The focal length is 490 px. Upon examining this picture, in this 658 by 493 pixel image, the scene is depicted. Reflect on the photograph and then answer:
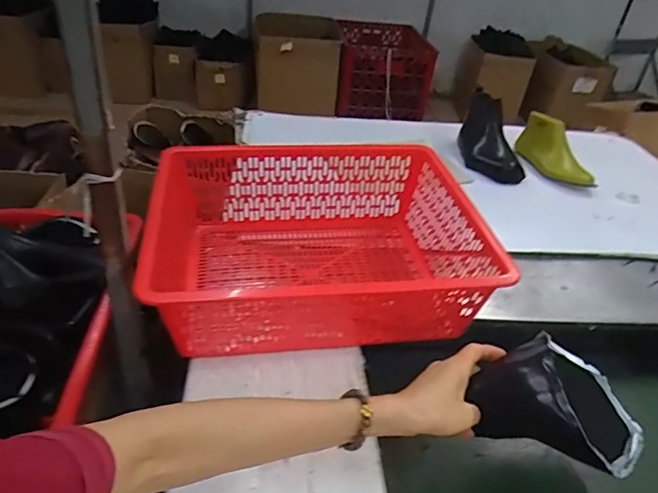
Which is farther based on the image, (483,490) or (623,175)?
(623,175)

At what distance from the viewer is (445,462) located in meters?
0.615

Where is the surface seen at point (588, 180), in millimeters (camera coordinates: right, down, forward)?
(587, -149, 1128)

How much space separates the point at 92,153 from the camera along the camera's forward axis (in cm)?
51.7

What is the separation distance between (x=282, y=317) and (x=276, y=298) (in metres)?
0.051

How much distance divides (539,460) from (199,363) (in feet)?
1.503

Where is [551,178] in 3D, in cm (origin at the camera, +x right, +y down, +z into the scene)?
(52.6, -16.1, 117.5)

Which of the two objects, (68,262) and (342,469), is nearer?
(342,469)

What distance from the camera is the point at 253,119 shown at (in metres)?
1.294

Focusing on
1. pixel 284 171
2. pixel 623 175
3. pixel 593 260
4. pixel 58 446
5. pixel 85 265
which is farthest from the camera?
pixel 623 175

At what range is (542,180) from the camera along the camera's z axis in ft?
3.819

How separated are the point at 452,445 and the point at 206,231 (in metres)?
0.539

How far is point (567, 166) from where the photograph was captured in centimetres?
114.0

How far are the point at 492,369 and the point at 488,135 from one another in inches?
30.25

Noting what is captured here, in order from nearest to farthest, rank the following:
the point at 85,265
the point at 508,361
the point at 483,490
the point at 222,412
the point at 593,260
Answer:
the point at 222,412 < the point at 508,361 < the point at 483,490 < the point at 85,265 < the point at 593,260

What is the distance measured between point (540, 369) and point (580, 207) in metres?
0.725

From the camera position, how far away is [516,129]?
4.340 feet

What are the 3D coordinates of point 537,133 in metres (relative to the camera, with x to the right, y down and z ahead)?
(0.518, -0.281, 1.234)

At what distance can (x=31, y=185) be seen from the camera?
1409 millimetres

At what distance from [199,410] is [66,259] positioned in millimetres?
407

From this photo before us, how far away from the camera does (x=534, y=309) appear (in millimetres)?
819

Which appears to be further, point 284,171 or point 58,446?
point 284,171

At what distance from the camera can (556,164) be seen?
45.60 inches
